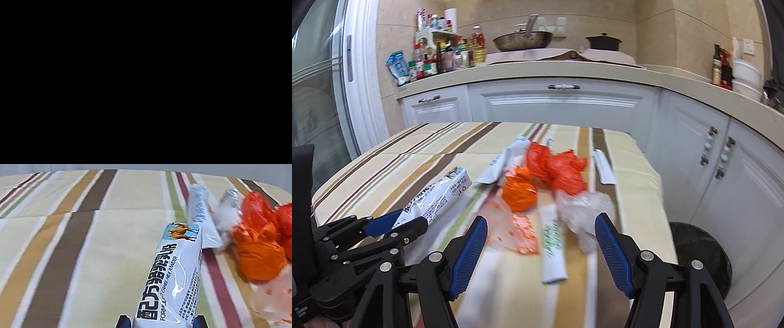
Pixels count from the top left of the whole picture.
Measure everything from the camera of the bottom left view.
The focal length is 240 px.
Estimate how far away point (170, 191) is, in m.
0.364
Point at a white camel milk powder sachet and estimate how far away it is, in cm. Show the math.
Pixel: (170, 297)
Opposite edges: (138, 307), (193, 317)
Span in pixels = sqrt((193 - 138)^2 + (317 - 307)^2) = 56 px
Physical span: about 2.8 cm
Distance = focal length * physical span / span in pixels = 240 * 2.8 / 56 = 12.0 cm
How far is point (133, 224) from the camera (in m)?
0.265
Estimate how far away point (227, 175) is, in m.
0.740
